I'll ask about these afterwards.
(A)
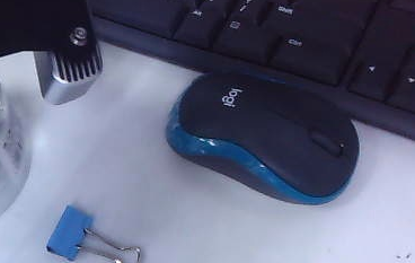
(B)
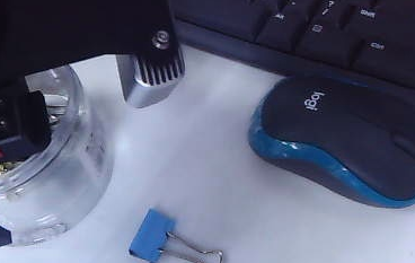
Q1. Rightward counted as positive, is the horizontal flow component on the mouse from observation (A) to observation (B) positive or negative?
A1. Positive.

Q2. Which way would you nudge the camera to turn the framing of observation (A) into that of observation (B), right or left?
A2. Left.

